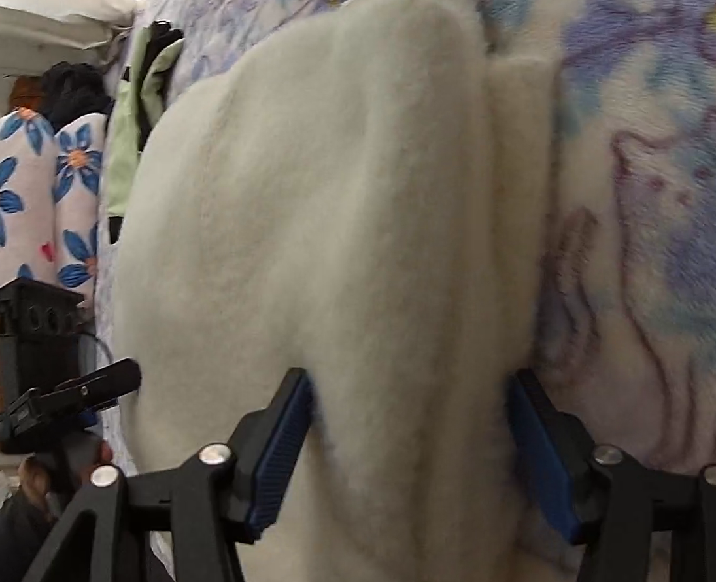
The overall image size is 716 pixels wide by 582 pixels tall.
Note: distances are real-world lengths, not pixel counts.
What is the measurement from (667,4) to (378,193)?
112 millimetres

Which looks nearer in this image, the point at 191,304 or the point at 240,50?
the point at 191,304

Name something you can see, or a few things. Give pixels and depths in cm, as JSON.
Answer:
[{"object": "folded green garment", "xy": [146, 96], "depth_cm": 43.2}, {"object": "folded layers", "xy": [518, 161], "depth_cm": 10.6}]

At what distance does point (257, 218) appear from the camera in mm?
141

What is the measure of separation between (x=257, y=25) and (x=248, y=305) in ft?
0.866

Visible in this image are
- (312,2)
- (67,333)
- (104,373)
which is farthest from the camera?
(67,333)

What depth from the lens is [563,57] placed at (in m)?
0.102

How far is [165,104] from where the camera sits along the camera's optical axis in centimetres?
46.0

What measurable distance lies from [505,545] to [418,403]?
74 millimetres

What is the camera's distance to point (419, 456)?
0.285ft

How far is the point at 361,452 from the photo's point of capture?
88 mm

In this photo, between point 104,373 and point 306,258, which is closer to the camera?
point 306,258

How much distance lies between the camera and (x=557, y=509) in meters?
0.063

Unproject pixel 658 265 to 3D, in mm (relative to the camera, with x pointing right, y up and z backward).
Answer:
(78, 6, -84)

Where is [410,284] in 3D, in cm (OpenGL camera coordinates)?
(1.1, 0.1, -8.3)

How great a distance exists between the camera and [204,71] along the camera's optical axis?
13.73 inches

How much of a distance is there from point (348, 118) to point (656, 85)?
9.2 cm

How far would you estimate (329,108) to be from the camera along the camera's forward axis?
11.5cm
